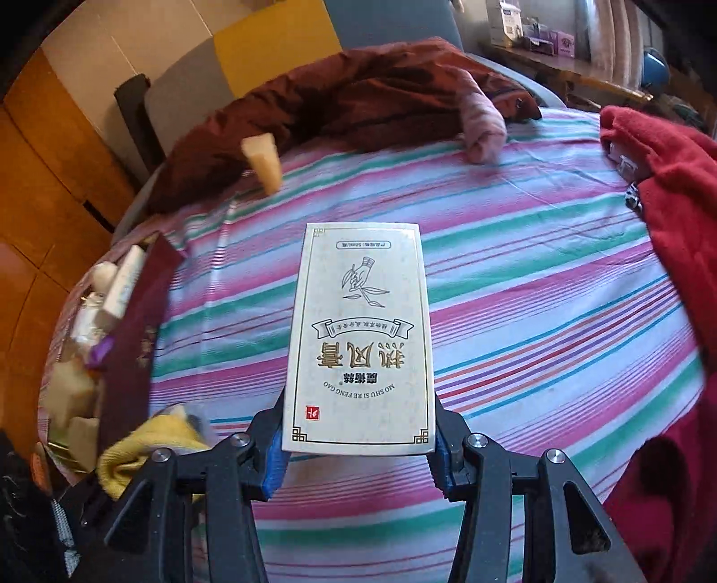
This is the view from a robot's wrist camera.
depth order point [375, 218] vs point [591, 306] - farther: point [375, 218]
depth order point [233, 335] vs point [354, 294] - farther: point [233, 335]
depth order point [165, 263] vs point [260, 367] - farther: point [165, 263]
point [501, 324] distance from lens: 153 mm
